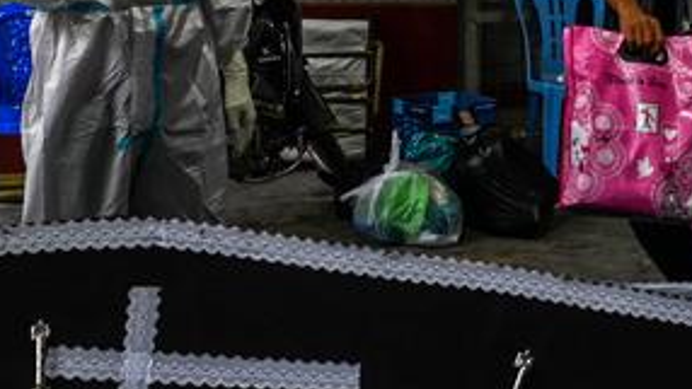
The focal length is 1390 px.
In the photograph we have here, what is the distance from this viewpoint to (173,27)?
2654 millimetres

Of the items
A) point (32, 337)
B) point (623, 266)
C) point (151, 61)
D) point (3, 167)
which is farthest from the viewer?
point (3, 167)

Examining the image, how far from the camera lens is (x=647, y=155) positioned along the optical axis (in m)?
2.71

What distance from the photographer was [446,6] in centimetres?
554

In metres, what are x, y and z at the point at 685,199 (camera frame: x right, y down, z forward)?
(0.66, 0.01, 2.71)

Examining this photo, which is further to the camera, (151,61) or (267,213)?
(267,213)

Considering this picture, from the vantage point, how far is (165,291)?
75.4 inches

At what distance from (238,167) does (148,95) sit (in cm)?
225

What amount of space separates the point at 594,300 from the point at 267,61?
2.92 metres

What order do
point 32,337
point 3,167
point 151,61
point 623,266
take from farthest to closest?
point 3,167
point 623,266
point 151,61
point 32,337

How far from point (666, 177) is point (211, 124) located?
2.94 feet

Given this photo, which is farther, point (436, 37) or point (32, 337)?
point (436, 37)

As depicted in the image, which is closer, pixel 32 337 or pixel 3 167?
pixel 32 337

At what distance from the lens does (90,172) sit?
8.82ft

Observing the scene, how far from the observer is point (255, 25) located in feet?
15.8

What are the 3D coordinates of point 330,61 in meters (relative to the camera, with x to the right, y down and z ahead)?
(-0.06, -0.50, 5.23)

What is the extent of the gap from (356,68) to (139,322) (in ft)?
11.2

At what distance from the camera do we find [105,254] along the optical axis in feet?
6.29

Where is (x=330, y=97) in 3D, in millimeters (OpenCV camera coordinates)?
(-59, -363, 5199)

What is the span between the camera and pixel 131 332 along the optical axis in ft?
6.22

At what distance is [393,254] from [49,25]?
98 centimetres

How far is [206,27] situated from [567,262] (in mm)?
1693

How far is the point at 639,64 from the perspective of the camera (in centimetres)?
269
